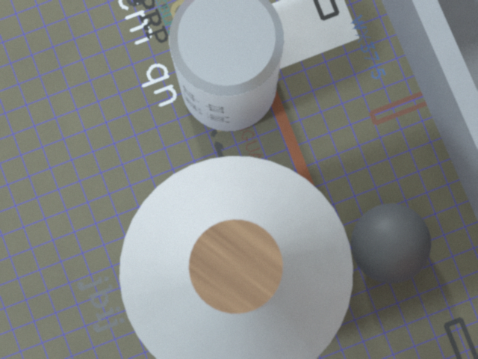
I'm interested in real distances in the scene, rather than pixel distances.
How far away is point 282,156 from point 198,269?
321 mm

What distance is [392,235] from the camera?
27.19 inches

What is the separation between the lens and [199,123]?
0.739 meters

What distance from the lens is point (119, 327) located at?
0.728m

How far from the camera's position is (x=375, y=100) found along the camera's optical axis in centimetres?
74.0

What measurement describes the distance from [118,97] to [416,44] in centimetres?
16.8

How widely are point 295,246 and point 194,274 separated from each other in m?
0.051

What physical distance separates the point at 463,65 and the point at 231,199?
0.788ft

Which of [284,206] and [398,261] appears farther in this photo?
[398,261]

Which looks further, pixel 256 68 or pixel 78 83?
pixel 78 83

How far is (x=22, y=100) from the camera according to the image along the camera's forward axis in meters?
0.740

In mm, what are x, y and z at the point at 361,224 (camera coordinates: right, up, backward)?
(65, -24, -703)

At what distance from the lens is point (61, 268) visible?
0.731 m

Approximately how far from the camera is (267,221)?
455 mm

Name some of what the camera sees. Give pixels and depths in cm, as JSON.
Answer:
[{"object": "can", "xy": [227, 60], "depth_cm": 60.7}]

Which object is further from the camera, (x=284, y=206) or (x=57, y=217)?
(x=57, y=217)

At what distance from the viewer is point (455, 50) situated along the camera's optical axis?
2.188 feet

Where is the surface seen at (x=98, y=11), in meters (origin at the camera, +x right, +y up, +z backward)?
(-0.079, 0.094, -0.745)
